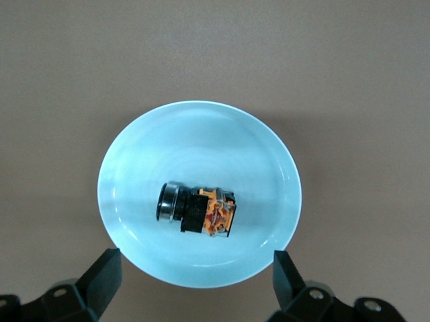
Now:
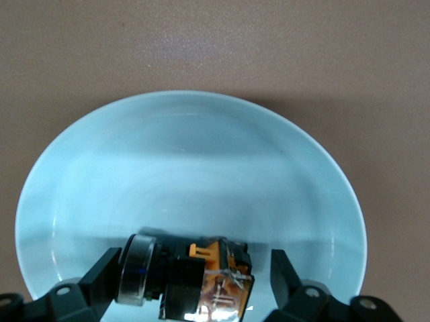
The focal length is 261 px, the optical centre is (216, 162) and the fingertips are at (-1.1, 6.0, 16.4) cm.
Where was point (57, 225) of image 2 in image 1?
[117, 181]
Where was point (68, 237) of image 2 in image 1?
[123, 187]
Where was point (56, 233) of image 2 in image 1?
[116, 186]
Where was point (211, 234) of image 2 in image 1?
[212, 185]
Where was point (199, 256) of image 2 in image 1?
[205, 194]
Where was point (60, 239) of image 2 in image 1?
[118, 189]
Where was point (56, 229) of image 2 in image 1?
[116, 184]
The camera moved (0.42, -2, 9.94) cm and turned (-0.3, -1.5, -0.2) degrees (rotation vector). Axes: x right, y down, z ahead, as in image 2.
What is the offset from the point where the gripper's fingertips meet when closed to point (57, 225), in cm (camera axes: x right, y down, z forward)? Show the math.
In image 1: (117, 181)
Lens distortion: small
With the camera's turn undone = (117, 181) rotated by (0.3, 1.5, 0.2) degrees = (125, 179)
Disparity in x = 125 - 57 = 68 px
Pixels from centre = 125 - 216 = -91 px
Depth = (focal length * move right - pixels from centre * move ahead) / disparity = (261 * 0.42 - (-91) * 9.94) / 68 = (109.62 - (-904.54)) / 68 = 1014.16 / 68 = 14.9 cm
Right of the camera ~ -9.2 cm
Down from the camera ~ 3.7 cm
Offset = (right, down, depth) - fingertips = (-9.2, 3.7, 14.9) - (-1.1, 6.0, 16.4) = (-8.1, -2.3, -1.5) cm
Between the fingers? no
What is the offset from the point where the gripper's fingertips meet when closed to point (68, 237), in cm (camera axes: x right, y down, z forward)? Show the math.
In image 1: (123, 187)
Lens distortion: small
With the camera's turn undone = (123, 187) rotated by (0.3, 1.5, 0.2) degrees = (131, 185)
Disparity in x = 131 - 68 = 63 px
Pixels from centre = 131 - 216 = -85 px
Depth = (focal length * move right - pixels from centre * move ahead) / disparity = (261 * 0.42 - (-85) * 9.94) / 63 = (109.62 - (-844.9)) / 63 = 954.52 / 63 = 15.2 cm
Right of the camera ~ -8.8 cm
Down from the camera ~ 4.4 cm
Offset = (right, down, depth) - fingertips = (-8.8, 4.4, 15.2) - (-1.1, 6.0, 16.4) = (-7.7, -1.6, -1.2) cm
Between the fingers? no
